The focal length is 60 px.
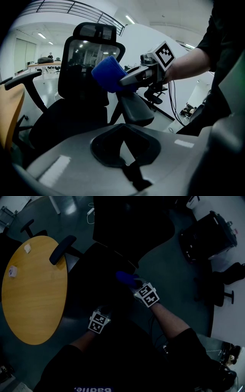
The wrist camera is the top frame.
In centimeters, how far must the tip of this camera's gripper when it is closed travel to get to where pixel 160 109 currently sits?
224.5

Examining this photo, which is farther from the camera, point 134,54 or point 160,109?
point 134,54

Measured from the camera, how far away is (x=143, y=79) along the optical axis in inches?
6.52

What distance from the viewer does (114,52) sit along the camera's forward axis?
38.6 centimetres

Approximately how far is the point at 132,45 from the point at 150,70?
121.68 inches

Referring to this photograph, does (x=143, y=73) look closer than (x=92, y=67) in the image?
Yes

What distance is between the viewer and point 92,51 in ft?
1.124

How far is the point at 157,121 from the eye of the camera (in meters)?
1.426

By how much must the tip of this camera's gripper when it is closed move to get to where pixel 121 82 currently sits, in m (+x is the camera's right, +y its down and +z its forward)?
(-0.013, -0.096, 0.064)

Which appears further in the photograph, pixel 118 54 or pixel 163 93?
pixel 163 93

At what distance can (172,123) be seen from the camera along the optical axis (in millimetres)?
1502

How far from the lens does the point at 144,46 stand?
1.897 metres

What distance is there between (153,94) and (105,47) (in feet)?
5.629

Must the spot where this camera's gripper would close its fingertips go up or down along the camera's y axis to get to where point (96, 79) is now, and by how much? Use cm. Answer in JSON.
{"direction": "up", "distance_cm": 10.5}

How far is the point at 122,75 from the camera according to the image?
0.569 feet

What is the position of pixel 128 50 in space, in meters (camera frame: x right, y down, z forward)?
(0.215, -2.271, 2.378)

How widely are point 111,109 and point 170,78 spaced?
1.278 meters

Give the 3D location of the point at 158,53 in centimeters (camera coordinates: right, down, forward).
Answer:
(8.9, -11.0, 11.6)

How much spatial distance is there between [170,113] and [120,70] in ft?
7.729

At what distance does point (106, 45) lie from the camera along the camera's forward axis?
35.7 centimetres

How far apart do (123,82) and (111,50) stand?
39.2 centimetres

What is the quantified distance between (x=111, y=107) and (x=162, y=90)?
128.5 cm

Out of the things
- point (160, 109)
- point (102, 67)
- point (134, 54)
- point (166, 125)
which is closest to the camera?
point (102, 67)

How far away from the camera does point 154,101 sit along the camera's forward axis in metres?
1.540

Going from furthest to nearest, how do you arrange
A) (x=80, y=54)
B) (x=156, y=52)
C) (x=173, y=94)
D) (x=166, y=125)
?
(x=173, y=94) → (x=166, y=125) → (x=80, y=54) → (x=156, y=52)

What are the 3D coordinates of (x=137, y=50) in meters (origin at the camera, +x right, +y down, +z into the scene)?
(0.598, -2.028, 2.116)

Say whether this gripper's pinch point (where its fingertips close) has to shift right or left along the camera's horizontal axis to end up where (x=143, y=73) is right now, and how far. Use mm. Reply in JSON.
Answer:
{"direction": "right", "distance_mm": 50}
